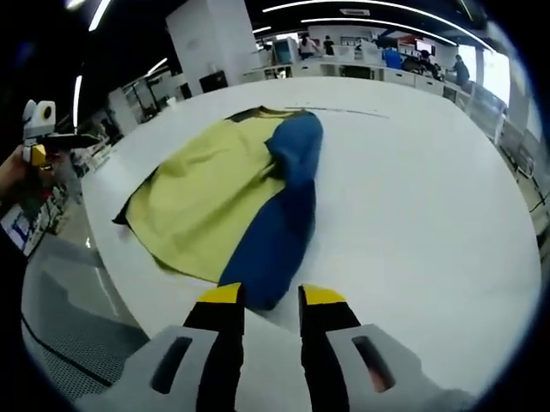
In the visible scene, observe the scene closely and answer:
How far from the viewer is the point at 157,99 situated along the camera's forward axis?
476.3 cm

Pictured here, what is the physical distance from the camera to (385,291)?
0.13m

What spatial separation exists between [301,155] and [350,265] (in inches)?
6.15

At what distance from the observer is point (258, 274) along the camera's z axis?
0.16m

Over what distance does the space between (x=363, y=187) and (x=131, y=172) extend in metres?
0.63

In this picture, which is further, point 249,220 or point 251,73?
point 251,73

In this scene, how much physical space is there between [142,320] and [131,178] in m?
0.45

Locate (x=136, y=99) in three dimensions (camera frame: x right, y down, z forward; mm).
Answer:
(-4835, -3855, 4294)

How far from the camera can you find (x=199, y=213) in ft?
0.77

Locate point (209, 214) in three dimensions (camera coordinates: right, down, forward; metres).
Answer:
(-0.081, 0.010, 0.228)

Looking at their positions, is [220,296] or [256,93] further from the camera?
[256,93]

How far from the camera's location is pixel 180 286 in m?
0.17

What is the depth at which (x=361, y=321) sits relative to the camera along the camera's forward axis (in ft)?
0.38

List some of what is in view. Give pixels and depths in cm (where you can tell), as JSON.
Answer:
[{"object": "garment", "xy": [232, 193], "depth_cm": 23.9}, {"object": "white table", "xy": [430, 215]}]

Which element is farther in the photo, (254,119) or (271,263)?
(254,119)

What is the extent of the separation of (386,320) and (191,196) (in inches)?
11.66

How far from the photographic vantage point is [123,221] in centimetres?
25.6

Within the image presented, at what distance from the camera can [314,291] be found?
0.09m
